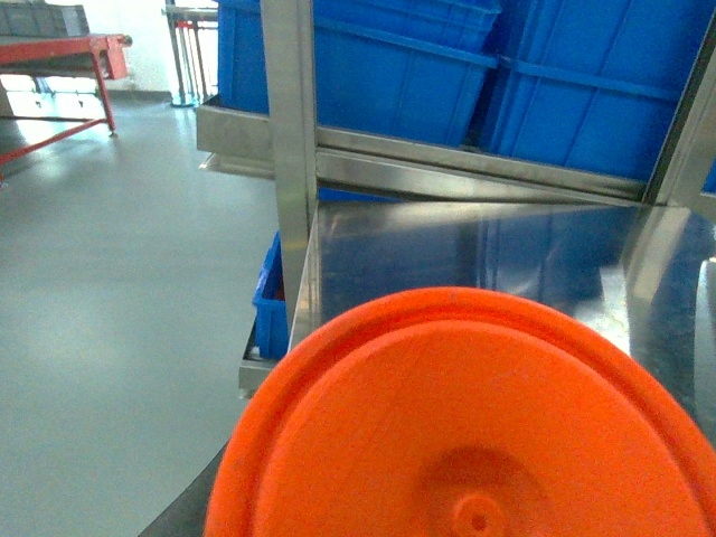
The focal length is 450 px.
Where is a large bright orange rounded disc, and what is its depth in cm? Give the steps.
Position in the image: (455, 413)
Edges: (246, 412), (682, 412)
Apparent size = 682 - 246 = 436 px
True size ≈ 7.6 cm
Depth = focal length × true size / apparent size = 450 × 7.6 / 436 = 7.8 cm
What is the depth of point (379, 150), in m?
0.747
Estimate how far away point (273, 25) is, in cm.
59.2
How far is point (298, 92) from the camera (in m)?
0.637
